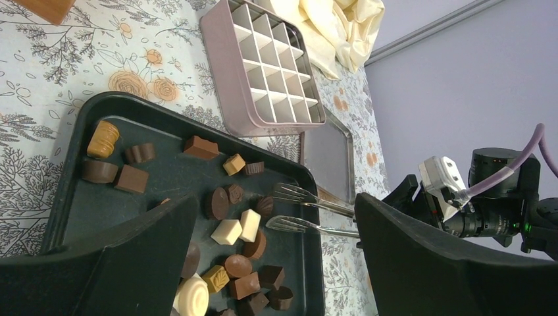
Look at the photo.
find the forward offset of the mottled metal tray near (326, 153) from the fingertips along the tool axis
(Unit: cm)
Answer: 30.0 cm
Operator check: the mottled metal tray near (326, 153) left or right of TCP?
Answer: right
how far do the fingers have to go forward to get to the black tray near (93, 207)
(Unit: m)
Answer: 0.041 m
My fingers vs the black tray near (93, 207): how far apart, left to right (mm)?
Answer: left 156 mm
